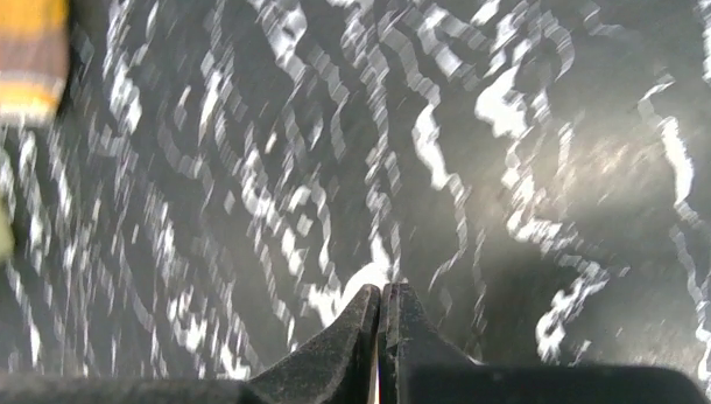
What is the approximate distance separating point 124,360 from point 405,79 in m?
0.343

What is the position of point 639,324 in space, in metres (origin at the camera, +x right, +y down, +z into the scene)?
(0.172, 0.073, 0.285)

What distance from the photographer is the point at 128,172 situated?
45.4 cm

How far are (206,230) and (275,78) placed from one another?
132mm

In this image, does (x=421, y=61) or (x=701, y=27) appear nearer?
(x=701, y=27)

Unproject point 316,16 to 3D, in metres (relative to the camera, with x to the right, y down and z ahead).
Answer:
(-0.027, -0.132, 0.378)

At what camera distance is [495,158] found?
322 mm

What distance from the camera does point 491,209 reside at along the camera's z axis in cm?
32.3

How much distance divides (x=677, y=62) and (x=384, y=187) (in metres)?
0.196

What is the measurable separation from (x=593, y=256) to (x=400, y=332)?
240 millimetres

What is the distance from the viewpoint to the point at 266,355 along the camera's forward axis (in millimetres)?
397

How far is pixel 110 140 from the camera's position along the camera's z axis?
463mm

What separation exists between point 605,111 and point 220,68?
0.934 ft

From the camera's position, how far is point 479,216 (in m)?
0.326

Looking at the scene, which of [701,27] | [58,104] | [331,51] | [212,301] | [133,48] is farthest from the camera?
[58,104]

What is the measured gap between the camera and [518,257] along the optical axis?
1.036 feet

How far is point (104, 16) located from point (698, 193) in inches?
18.80

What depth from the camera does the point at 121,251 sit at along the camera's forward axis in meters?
0.458

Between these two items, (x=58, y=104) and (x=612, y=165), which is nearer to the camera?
(x=612, y=165)

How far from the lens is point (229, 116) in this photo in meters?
0.410

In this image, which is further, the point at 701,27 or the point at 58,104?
the point at 58,104

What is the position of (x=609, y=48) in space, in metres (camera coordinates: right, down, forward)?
(0.152, -0.092, 0.294)

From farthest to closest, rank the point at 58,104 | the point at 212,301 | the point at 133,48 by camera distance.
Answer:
the point at 58,104, the point at 133,48, the point at 212,301
